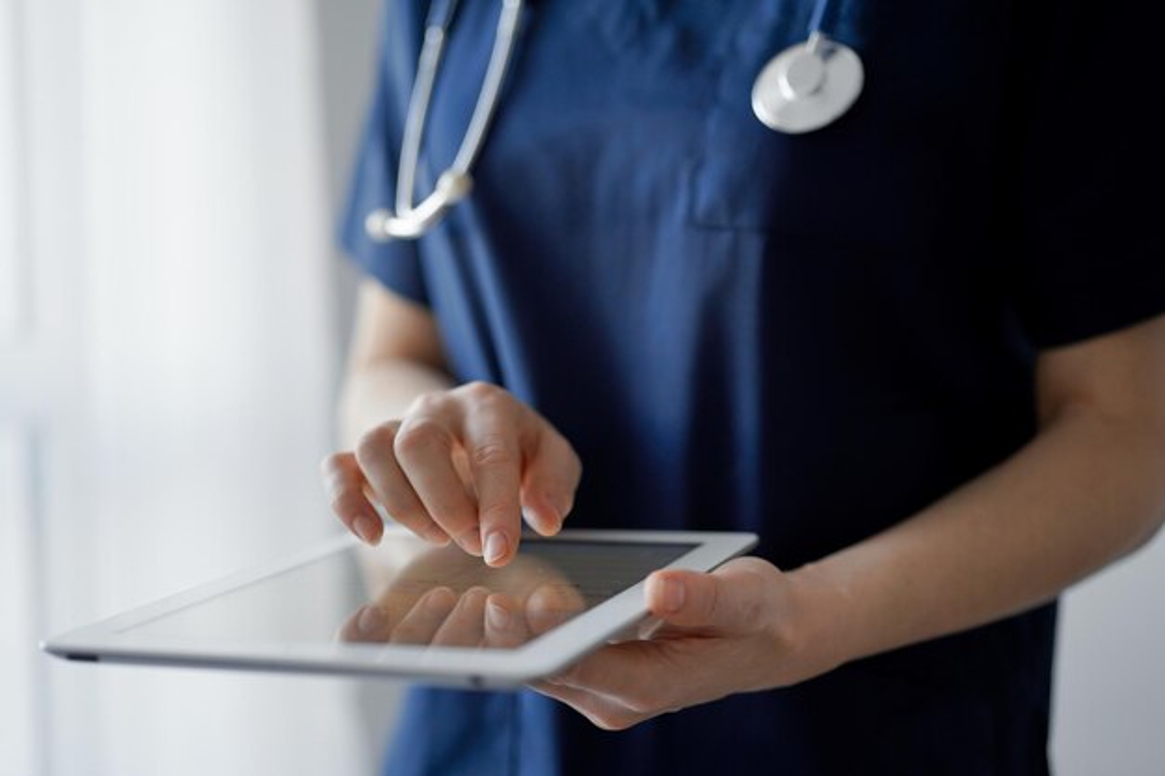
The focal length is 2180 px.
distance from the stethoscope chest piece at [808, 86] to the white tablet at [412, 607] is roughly 296 millimeters
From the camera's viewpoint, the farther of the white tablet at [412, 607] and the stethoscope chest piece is the stethoscope chest piece.
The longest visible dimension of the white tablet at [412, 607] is 257 millimeters.
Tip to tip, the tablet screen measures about 213 millimeters.
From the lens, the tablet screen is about 811 millimeters away.
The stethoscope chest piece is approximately 50 millimeters in width.
